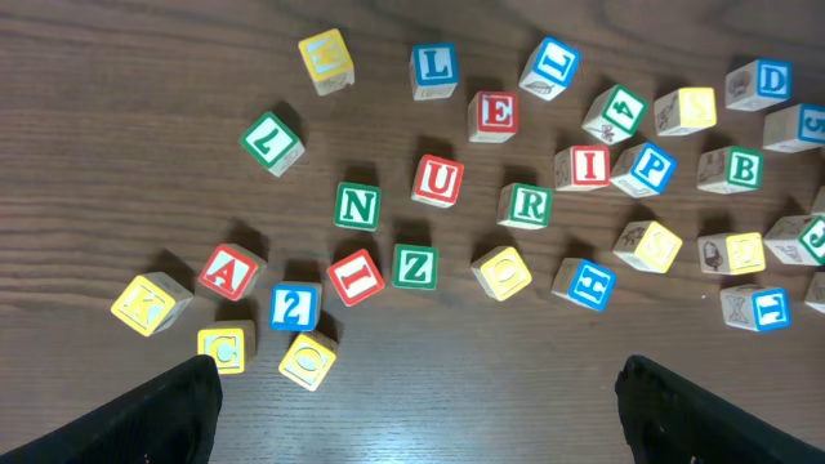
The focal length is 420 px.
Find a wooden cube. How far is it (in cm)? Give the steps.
Location: (499, 268)
Edges: (489, 253), (515, 293)
Apparent size = √((515 − 489)² + (293 − 253)²) = 48 px
Physical size ≈ 3.4 cm
Distance = focal length × physical size ÷ apparent size = 420 × 3.4 ÷ 48 = 29.8 cm
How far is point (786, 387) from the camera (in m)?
0.357
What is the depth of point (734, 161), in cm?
32.4
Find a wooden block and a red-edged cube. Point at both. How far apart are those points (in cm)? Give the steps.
Wooden block: pixel (548, 72), depth ≈ 30.9 cm
Red-edged cube: pixel (353, 272), depth ≈ 28.8 cm
Gap in the image plane ≈ 20.3 cm
Depth gap = 30.9 − 28.8 = 2.1 cm
Straight-line distance = √(gap in the image plane² + depth gap²) = √(20.3² + 2.1²) = 20.4 cm
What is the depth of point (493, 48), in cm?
33.6
